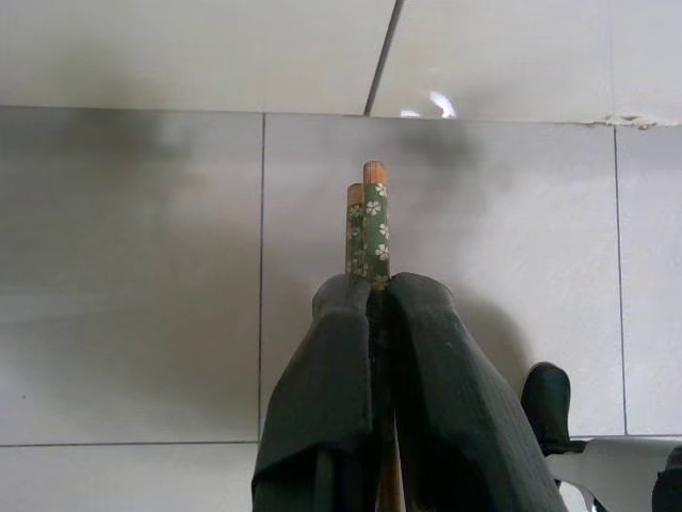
**Question:** What's the z-distance of the point at (450, 213) from the camera? No need to be exact. Write numbers in words.
**Answer:** Seventy centimetres.

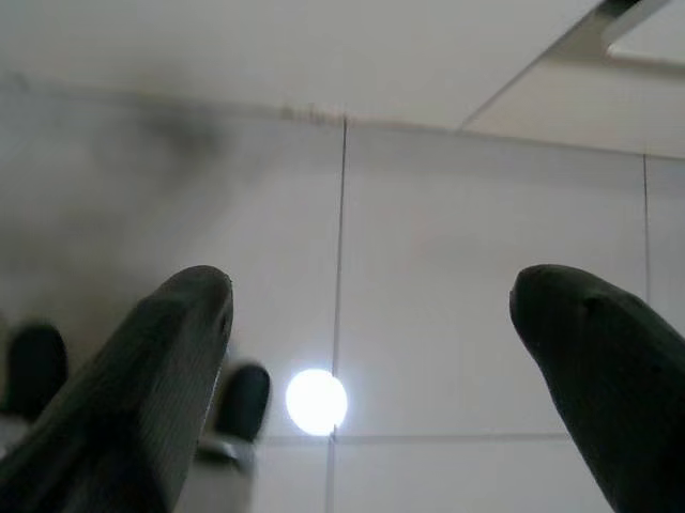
**Question:** What's the z-distance of the point at (594, 351) from the camera? No need to be exact. Write numbers in words.
**Answer:** Seven centimetres.

